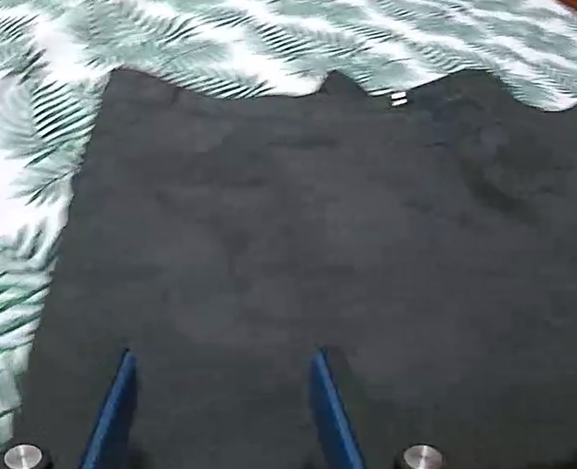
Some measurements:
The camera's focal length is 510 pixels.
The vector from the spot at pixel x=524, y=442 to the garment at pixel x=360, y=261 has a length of 0.105 m.
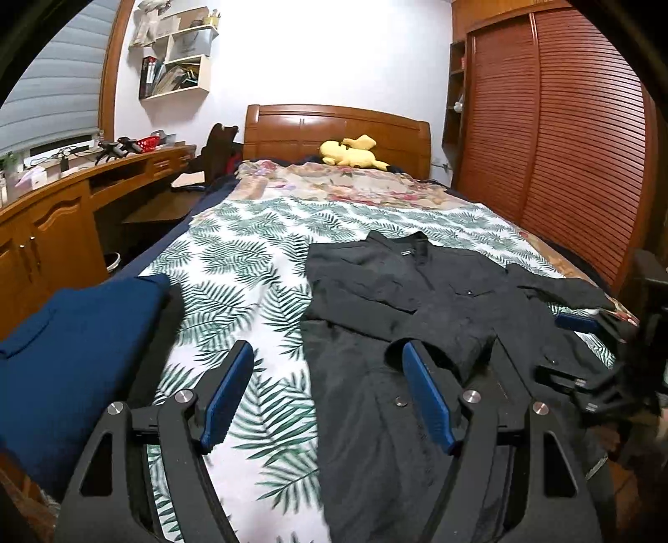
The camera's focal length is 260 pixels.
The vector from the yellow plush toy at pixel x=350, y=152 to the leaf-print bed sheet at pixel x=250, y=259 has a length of 1.309 m.
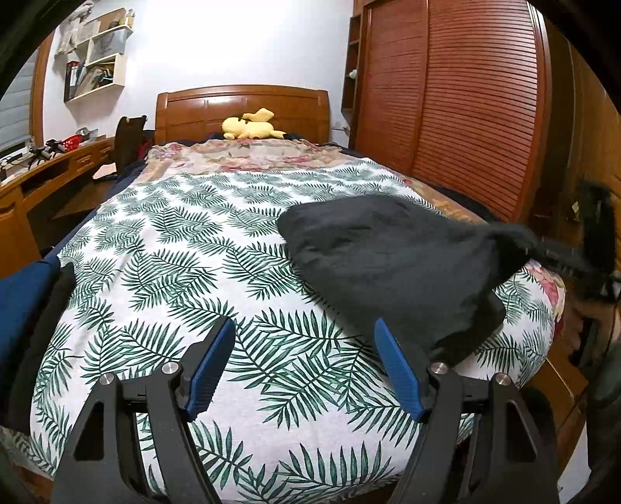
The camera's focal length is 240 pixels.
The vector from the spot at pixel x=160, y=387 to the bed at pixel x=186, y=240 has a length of 0.456 m.
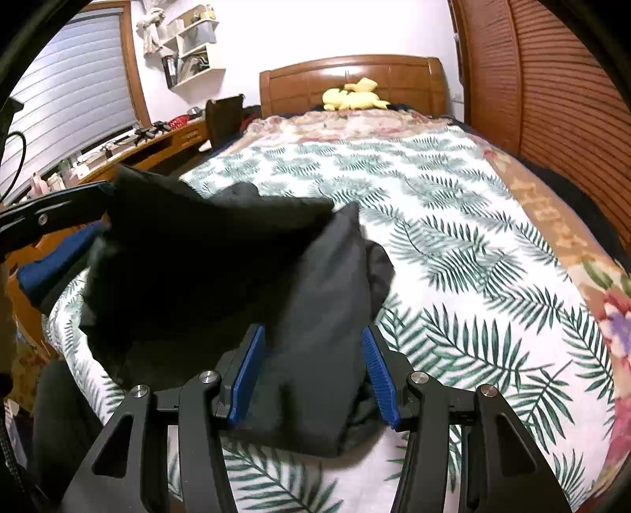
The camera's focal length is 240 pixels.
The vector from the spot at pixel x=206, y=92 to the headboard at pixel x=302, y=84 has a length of 0.876 m.
